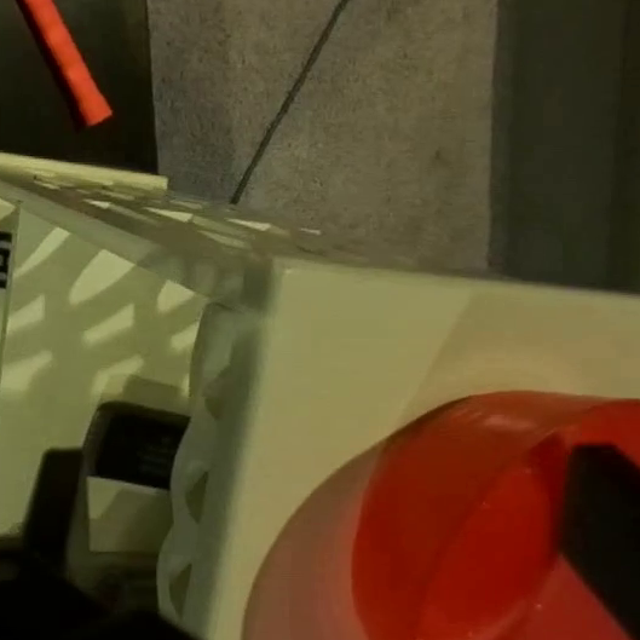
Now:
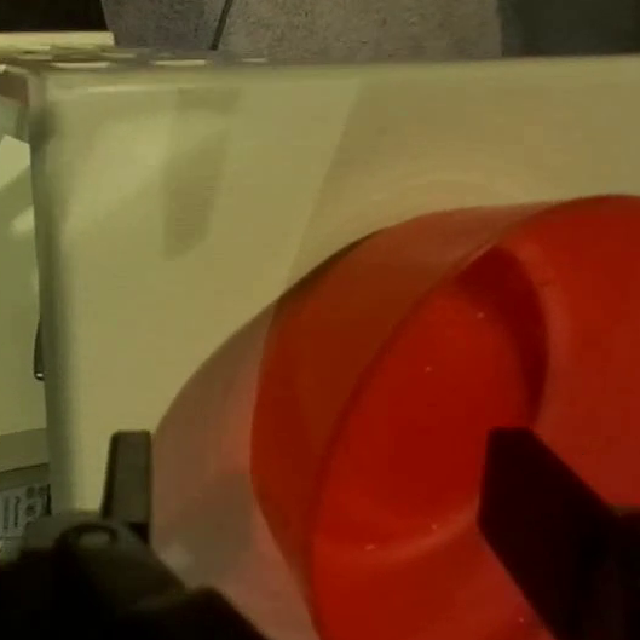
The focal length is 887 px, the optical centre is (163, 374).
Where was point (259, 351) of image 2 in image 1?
[370, 474]
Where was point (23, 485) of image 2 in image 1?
hidden
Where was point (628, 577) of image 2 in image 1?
on the gripper
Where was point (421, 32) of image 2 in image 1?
[420, 213]
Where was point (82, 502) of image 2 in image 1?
[226, 570]
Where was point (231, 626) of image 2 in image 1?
on the gripper
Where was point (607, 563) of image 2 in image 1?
on the gripper
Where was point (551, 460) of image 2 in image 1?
on the gripper
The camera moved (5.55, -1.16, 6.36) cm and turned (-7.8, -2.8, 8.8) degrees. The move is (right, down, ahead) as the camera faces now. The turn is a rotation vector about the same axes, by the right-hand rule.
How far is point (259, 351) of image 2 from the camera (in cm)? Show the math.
Match in image 1: (370, 474)
Lens distortion: small
Corrected for the turn = (370, 474) rotated by (7.8, 2.8, -8.8) degrees = (419, 317)
Shift in x = 419 - 259 = 160 px
Pixels from centre = 419 - 163 = 256 px
Depth = (focal length * move right - pixels from centre * move ahead) / shift = (887 * 5.55 - 256 * 6.36) / 160 = (4922.85 - 1628.16) / 160 = 3294.69 / 160 = 20.6 cm
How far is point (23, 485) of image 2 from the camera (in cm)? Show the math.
Match in image 1: hidden, so can't triangulate
Estimated depth ≈ 56.3 cm
